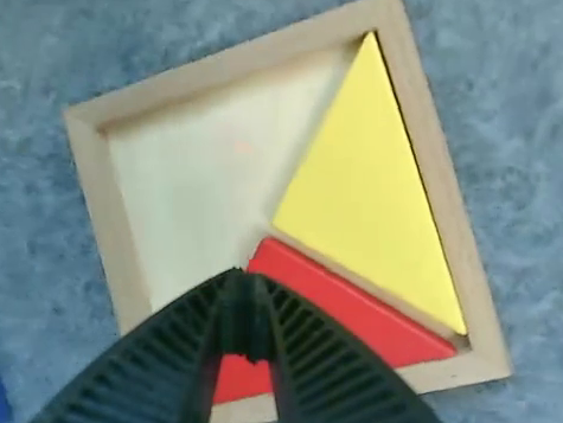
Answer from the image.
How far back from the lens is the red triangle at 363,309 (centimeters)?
around 16.8 centimeters

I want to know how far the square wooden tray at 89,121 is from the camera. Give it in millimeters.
around 188 millimeters

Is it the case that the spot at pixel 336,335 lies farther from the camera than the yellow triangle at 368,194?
no

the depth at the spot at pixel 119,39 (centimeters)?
around 19.1 centimeters

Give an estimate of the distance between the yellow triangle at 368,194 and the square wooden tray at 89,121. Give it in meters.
around 0.101 meters

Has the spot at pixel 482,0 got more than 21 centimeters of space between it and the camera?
no

